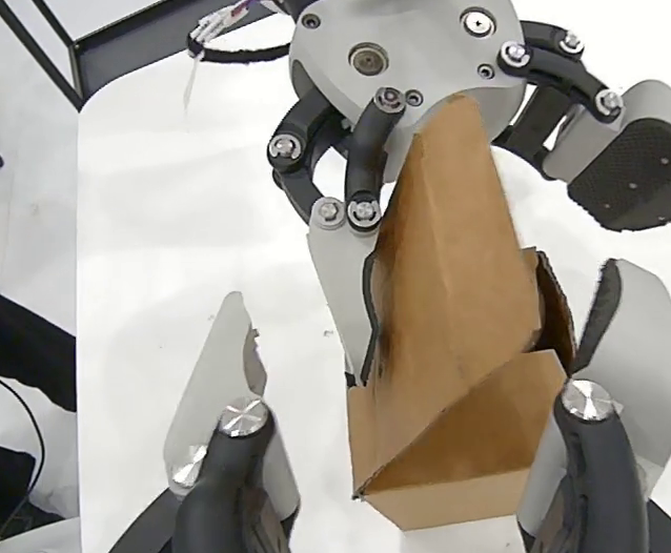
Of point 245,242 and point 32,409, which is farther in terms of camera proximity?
point 32,409

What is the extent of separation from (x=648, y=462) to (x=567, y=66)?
123mm

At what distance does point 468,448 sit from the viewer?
0.150m

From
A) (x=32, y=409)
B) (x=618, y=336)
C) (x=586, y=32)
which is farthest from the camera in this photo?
(x=32, y=409)

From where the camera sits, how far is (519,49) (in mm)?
149

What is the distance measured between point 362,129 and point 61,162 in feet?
6.008

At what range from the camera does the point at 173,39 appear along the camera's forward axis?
49.83 inches

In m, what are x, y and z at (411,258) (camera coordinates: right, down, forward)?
(0.017, -0.003, 0.134)

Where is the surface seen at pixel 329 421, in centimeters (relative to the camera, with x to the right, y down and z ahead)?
(-0.8, 7.6, 26.1)

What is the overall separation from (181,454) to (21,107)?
7.624ft

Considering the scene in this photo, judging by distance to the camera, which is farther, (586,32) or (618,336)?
(586,32)

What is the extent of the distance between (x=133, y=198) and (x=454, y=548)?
342 mm

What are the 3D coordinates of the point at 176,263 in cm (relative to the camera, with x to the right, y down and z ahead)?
(-11.1, -0.5, 36.2)

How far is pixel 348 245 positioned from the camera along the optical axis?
14.7 cm

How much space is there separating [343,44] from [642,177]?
0.105 meters

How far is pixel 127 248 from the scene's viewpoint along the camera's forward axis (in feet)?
1.265

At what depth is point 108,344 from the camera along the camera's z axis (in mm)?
337

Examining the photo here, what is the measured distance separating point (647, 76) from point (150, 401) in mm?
390

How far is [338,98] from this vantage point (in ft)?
0.502

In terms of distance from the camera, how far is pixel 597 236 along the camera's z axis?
271mm

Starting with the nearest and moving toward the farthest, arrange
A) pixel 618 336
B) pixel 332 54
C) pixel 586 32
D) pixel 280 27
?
pixel 618 336 → pixel 332 54 → pixel 586 32 → pixel 280 27

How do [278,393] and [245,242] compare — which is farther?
[245,242]

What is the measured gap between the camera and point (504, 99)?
0.157 metres
